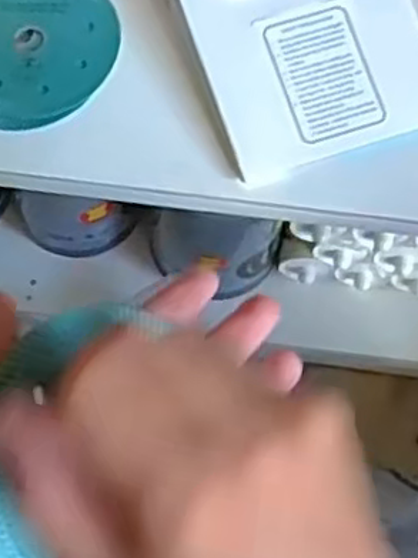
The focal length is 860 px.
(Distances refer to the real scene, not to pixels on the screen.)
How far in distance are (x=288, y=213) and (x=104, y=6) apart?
167 millimetres

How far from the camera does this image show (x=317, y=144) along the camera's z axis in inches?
18.72

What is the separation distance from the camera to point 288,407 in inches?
9.51

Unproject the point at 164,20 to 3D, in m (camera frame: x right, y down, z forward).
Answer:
(-0.027, -0.156, 0.509)

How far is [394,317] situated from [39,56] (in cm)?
41.8

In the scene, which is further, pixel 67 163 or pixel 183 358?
pixel 67 163

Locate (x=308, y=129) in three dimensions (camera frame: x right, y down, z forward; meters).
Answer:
(0.055, -0.084, 0.475)

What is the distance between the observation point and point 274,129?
0.48m

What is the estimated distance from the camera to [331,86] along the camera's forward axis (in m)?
0.48

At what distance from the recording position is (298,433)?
0.24 m

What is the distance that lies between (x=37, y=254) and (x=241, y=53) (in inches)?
14.17

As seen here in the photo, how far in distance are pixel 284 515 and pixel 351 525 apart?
3.7cm

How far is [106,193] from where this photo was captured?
1.605ft

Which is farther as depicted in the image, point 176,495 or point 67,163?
point 67,163

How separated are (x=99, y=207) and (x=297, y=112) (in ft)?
0.90

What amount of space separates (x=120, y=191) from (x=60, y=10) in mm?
118

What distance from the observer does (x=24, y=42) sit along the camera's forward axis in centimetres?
49.2

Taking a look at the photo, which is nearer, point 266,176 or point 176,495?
point 176,495

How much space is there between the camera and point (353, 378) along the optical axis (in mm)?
810

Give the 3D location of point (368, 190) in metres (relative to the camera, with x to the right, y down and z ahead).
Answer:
(0.090, -0.051, 0.487)

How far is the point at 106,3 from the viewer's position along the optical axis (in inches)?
19.88
